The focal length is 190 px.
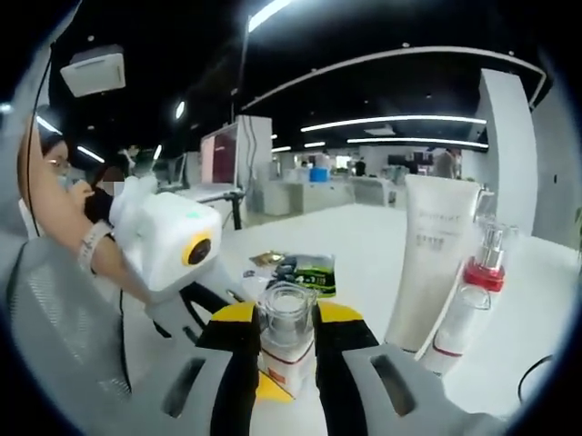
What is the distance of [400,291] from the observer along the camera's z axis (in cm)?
13.5

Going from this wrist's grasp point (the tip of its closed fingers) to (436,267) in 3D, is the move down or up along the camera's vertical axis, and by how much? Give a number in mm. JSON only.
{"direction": "up", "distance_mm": 19}

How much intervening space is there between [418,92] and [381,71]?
3.119 feet

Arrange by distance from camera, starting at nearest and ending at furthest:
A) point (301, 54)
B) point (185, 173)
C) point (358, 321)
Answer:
point (358, 321) → point (185, 173) → point (301, 54)

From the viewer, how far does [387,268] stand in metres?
0.350

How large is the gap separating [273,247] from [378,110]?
4.605 m

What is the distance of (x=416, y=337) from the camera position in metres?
0.118

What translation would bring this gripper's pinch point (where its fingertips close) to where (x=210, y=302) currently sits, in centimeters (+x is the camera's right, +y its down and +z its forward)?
(-7.9, 1.7, 2.0)

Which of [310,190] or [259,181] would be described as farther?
[259,181]

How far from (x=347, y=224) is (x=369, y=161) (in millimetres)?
4772

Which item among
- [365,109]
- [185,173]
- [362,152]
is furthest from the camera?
[362,152]

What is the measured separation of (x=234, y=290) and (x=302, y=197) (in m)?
3.367

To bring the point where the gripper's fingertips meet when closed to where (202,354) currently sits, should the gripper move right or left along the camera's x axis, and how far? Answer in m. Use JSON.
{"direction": "left", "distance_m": 0.042}

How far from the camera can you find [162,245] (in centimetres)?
9.5

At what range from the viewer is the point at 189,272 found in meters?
0.124

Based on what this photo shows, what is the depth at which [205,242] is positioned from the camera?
0.122 metres

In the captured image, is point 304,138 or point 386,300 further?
point 304,138

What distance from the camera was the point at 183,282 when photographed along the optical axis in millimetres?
126

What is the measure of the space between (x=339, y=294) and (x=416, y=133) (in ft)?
18.070

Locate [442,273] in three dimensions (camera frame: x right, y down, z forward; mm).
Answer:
(115, 41, 105)

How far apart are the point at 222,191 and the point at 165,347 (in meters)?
0.527

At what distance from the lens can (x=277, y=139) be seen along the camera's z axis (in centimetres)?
511.7

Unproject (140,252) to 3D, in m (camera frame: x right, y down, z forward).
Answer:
(-0.096, 0.022, 0.098)

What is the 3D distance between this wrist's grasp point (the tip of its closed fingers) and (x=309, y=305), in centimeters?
2.8

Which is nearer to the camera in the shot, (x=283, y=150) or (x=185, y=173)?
(x=185, y=173)

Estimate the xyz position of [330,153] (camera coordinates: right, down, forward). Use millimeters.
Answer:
(1161, -1784, 4926)

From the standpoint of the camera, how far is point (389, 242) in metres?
0.486
